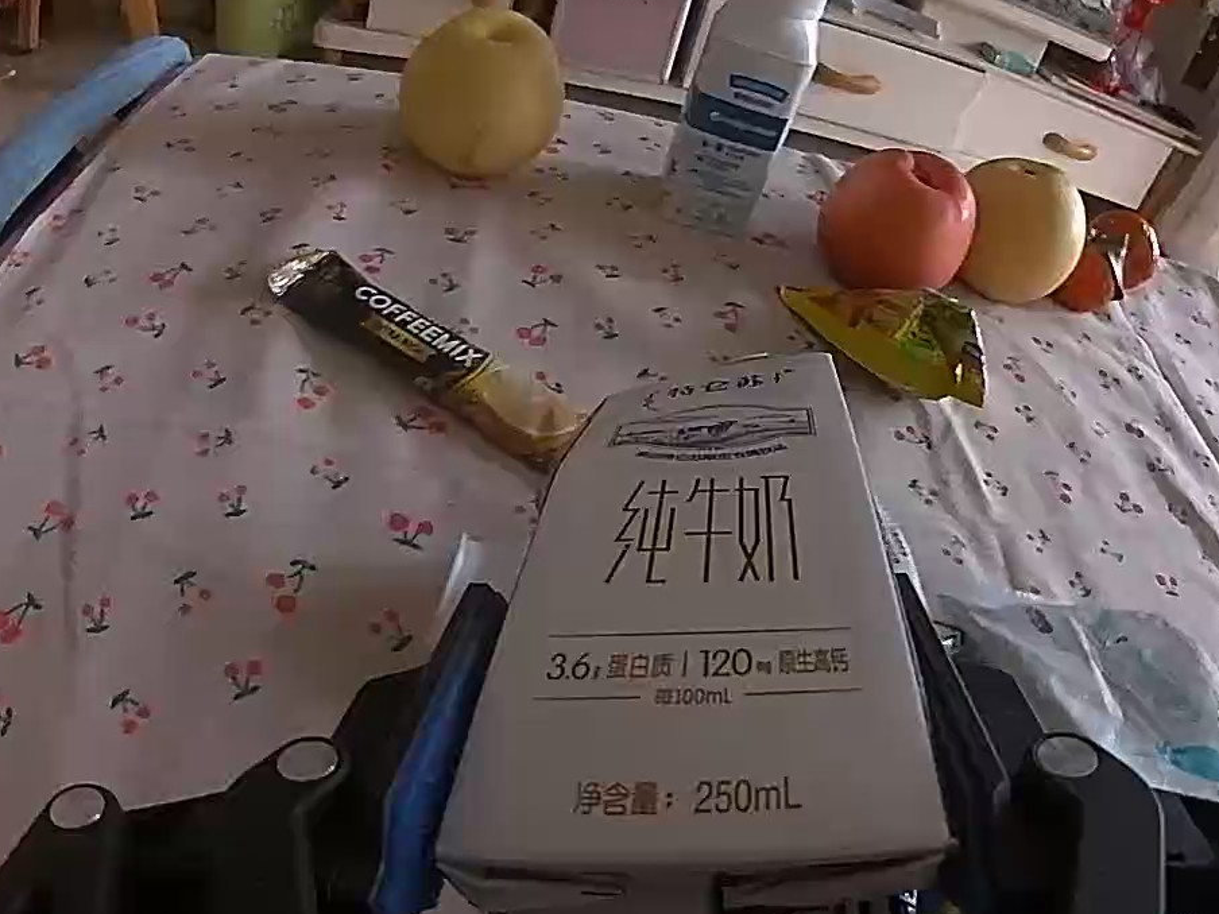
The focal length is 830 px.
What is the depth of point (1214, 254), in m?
1.624
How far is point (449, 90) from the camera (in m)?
0.348
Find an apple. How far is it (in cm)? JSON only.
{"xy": [479, 84], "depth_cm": 34.7}
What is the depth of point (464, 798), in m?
0.080
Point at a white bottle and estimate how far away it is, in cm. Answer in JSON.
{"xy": [763, 41], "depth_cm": 34.2}
